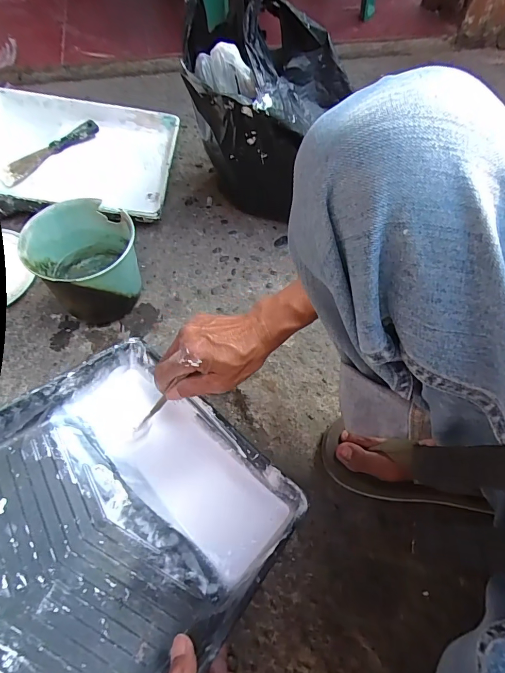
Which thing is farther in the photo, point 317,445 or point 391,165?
point 317,445

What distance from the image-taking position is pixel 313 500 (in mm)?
452

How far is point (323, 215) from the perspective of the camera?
17.8 cm

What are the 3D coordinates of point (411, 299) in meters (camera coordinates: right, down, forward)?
(0.074, -0.017, 0.178)

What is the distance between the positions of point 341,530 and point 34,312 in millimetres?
522

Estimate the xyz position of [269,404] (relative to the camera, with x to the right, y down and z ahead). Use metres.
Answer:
(0.022, 0.092, 0.512)

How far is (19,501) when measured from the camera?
0.347 m

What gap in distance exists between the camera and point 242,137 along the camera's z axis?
0.536m

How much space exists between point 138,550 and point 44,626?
0.280ft

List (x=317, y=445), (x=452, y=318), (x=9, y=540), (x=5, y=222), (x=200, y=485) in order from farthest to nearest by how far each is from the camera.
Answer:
(x=5, y=222)
(x=317, y=445)
(x=200, y=485)
(x=9, y=540)
(x=452, y=318)

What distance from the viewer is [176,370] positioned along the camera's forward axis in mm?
347

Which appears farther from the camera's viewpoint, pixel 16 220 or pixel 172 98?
pixel 172 98

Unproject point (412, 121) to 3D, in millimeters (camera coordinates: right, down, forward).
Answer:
(62, -84, 149)

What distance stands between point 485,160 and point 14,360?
1.899ft

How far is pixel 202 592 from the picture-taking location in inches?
13.71

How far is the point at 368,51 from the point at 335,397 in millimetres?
989

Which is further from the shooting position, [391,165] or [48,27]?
[48,27]

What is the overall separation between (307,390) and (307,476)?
0.374 ft

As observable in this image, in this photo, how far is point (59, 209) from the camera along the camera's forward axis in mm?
510

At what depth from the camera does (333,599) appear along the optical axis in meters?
0.403

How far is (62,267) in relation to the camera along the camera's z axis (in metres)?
0.568

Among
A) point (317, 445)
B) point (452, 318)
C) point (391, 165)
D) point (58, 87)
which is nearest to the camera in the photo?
point (391, 165)

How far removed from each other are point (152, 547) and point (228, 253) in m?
0.451
